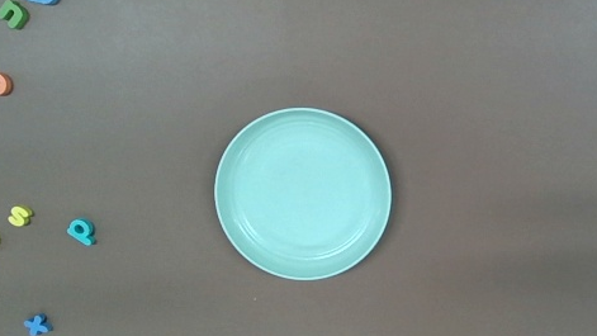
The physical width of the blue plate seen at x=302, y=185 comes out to 20cm.
